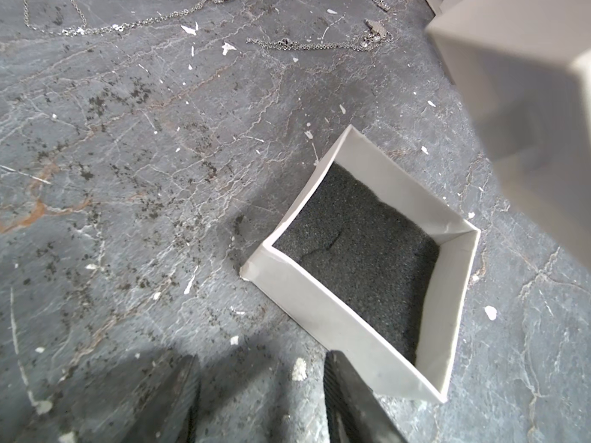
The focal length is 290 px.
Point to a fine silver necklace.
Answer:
(136,22)

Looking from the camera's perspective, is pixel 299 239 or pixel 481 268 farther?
pixel 481 268

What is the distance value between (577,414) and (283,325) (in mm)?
154

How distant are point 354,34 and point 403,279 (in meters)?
0.185

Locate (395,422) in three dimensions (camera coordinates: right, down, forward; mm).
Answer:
(38, 73, 121)

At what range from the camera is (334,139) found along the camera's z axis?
17.3cm

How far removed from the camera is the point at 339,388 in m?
0.083

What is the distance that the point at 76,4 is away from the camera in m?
0.140

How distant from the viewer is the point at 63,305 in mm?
90

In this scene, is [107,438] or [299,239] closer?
[107,438]

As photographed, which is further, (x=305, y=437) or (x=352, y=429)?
(x=305, y=437)

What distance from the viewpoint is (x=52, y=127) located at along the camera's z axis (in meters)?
0.111

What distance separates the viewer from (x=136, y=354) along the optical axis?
94 millimetres

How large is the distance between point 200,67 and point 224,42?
2.9 cm

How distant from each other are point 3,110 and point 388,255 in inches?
7.26

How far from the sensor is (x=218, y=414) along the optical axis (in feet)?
0.318

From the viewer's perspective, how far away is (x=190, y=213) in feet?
0.395

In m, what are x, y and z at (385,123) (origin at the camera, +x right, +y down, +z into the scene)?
(0.059, -0.062, 0.198)
